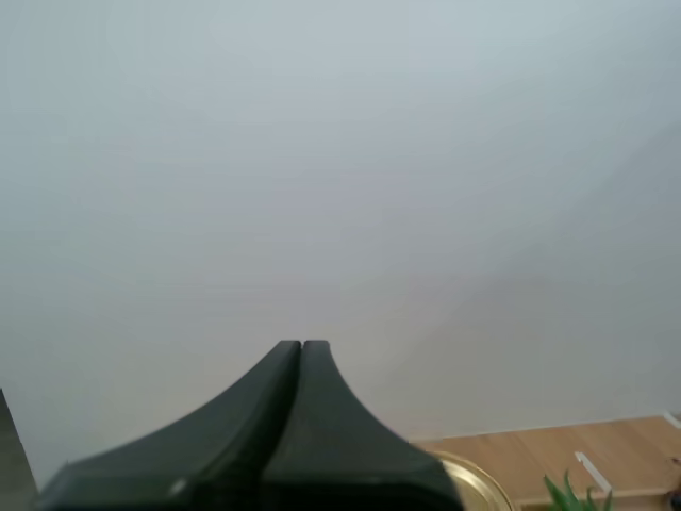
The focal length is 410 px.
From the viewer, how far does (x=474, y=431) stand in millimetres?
612

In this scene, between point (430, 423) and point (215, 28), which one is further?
point (430, 423)

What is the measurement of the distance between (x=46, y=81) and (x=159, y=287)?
276 millimetres

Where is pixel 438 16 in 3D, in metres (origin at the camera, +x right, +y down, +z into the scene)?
(0.107, -0.277, 0.480)

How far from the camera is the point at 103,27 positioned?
46.7cm

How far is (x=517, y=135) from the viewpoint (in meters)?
0.52

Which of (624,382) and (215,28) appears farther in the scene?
(624,382)

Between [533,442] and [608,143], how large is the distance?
42.1 centimetres

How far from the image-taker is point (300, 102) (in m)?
0.50

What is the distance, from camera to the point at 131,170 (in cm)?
51.1

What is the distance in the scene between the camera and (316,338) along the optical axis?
57.4 centimetres

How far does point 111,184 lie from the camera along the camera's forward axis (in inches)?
20.26

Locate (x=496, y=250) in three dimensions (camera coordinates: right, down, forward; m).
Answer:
(0.199, -0.003, 0.552)

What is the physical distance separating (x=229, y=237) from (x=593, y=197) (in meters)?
0.48

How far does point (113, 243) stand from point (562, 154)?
0.59m

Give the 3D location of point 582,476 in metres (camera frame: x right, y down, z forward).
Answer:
(0.295, 0.282, 0.515)

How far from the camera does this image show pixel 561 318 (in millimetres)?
576

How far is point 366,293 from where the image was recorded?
56.2 cm

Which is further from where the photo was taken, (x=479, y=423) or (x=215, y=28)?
(x=479, y=423)

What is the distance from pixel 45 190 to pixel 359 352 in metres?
0.46

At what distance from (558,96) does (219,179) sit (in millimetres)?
434
